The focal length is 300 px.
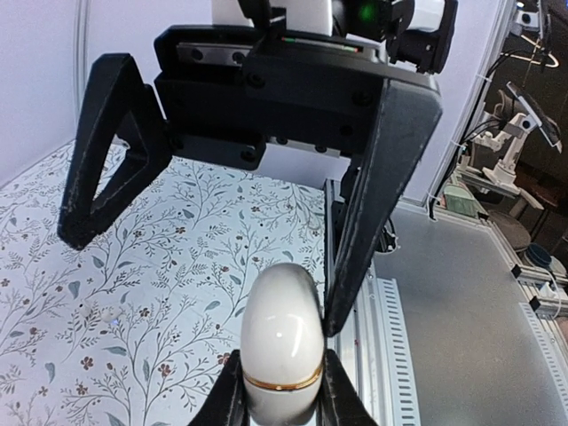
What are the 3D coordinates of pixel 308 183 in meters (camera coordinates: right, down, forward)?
(0.069, -0.066, 0.770)

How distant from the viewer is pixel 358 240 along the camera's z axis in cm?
8.0

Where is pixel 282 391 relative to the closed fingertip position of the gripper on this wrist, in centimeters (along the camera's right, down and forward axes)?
(0.0, -0.7, -2.9)

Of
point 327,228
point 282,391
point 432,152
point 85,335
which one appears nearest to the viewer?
point 282,391

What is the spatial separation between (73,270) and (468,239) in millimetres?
858

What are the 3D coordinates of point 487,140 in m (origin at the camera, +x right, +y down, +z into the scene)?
(0.834, -0.276, 1.010)

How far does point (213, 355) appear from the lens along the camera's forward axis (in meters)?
0.331

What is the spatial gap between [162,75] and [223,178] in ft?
1.837

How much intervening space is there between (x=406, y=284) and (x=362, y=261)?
0.485m

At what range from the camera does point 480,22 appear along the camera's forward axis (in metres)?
0.501

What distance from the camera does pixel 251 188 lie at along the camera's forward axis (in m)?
0.666

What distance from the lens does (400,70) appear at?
0.091 metres

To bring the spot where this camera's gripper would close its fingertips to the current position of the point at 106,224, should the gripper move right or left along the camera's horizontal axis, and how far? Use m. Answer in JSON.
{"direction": "left", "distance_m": 0.073}

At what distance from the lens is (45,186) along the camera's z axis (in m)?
0.511

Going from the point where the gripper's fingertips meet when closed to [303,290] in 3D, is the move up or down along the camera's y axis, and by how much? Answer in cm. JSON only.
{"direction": "up", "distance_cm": 2.9}

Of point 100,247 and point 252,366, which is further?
point 100,247

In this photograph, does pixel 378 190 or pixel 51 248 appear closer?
pixel 378 190

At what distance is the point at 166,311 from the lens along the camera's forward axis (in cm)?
36.7

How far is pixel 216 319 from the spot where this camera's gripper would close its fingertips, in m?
0.309

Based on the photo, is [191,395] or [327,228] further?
[327,228]

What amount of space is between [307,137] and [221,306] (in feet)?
1.062

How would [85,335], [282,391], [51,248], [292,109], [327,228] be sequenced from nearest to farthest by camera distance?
1. [282,391]
2. [292,109]
3. [85,335]
4. [51,248]
5. [327,228]

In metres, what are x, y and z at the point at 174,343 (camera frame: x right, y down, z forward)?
(-0.131, 0.164, 0.331)

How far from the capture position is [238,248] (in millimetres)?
502

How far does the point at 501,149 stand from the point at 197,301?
1.317 meters

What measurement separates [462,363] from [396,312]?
14.1cm

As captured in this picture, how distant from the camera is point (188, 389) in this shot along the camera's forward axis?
0.287 meters
